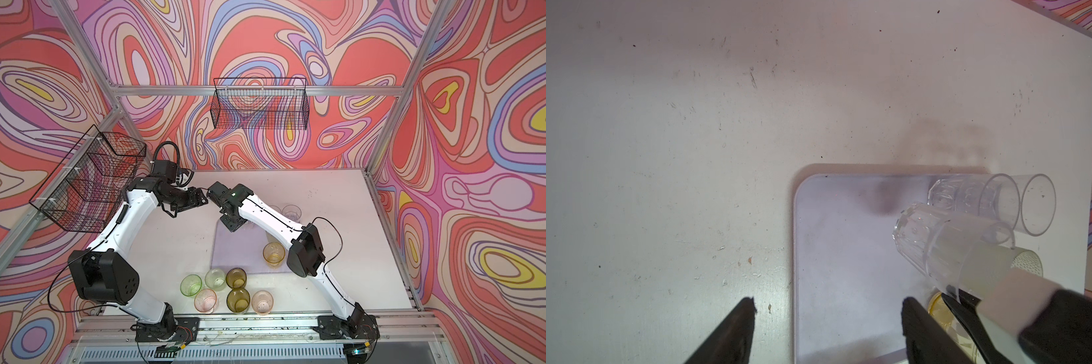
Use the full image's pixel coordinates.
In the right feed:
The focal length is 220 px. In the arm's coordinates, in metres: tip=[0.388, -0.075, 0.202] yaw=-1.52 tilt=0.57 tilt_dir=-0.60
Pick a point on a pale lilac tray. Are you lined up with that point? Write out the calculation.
Pale lilac tray: at (845, 265)
Where the gripper would land: (768, 229)
Error right in the image: about 0.102 m
Error up in the image: about -0.055 m
Image right, in the arm's axes = (cos(yaw), sin(yaw)) = (cos(-1.52), sin(-1.52)) = (0.051, -0.999)
Image up, in the arm's axes = (-sin(yaw), cos(yaw)) = (0.999, 0.051)
Move = error right * image right + error up * image up = 0.102 * (0.051, -0.999) + (-0.055) * (0.999, 0.051) = (-0.050, -0.105) m
New position = tip + move = (0.388, -0.075) + (-0.050, -0.105) = (0.338, -0.180) m
Length of the move = sqrt((-0.050)^2 + (-0.105)^2) = 0.116 m
Lined up (within 0.02 m)? 0.116 >= 0.02, so no
